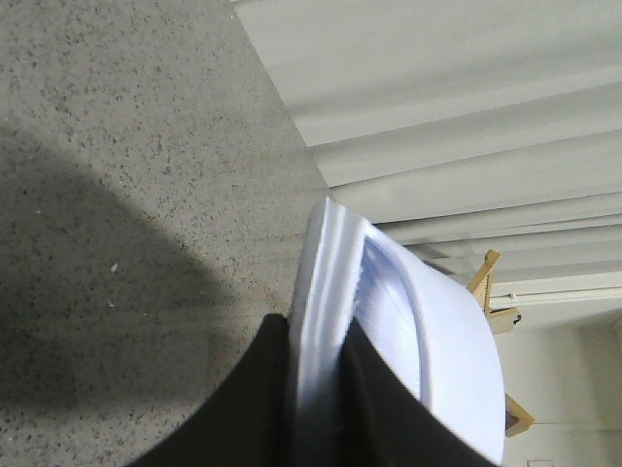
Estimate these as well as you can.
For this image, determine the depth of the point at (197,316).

It's about 0.323m away.

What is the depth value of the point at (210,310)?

It's about 0.341m away.

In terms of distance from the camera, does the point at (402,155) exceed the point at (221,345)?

yes

